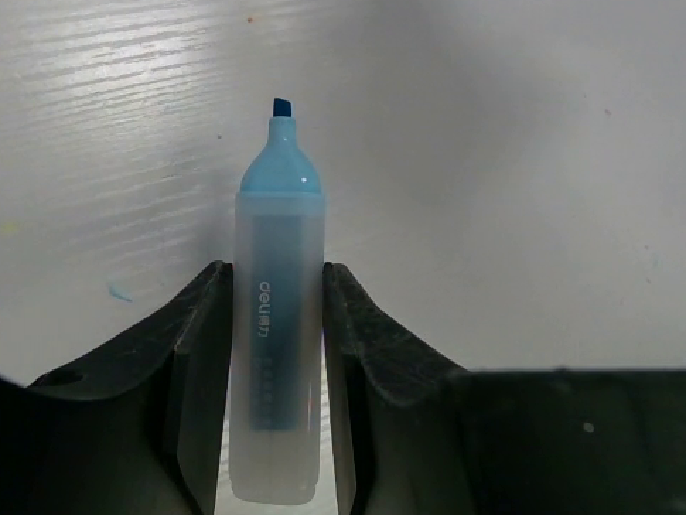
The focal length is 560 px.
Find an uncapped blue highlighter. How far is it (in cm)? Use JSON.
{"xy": [277, 333], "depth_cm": 14.0}
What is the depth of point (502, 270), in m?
0.221
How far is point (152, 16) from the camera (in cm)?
17.3
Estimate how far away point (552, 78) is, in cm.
24.3
